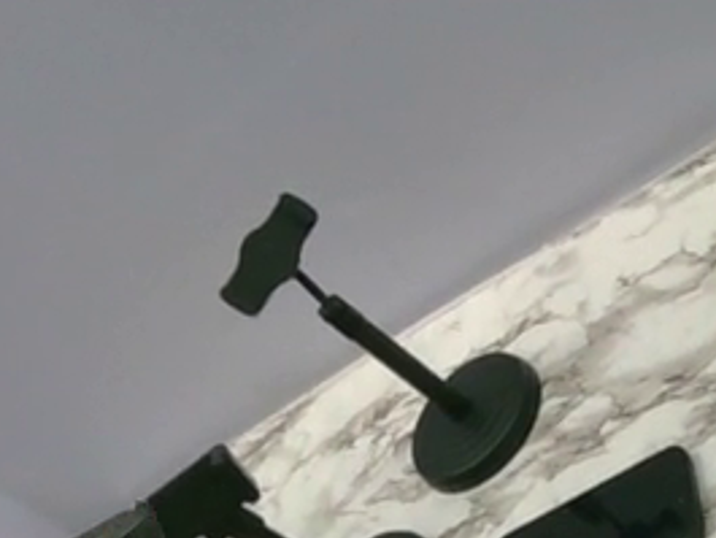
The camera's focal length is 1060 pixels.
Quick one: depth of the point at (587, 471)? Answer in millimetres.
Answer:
approx. 652 mm
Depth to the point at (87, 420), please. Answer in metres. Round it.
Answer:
approx. 1.07 m
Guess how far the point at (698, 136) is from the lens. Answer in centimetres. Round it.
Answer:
approx. 79 cm
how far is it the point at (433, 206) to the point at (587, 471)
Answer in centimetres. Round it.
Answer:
approx. 28 cm
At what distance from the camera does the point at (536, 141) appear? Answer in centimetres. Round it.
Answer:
approx. 81 cm
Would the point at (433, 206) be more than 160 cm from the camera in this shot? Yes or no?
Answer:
no
